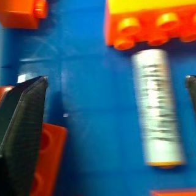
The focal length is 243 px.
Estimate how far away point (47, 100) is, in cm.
11.2
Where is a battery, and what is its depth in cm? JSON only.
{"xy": [157, 108], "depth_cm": 10.0}
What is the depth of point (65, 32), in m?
0.124
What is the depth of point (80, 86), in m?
0.113
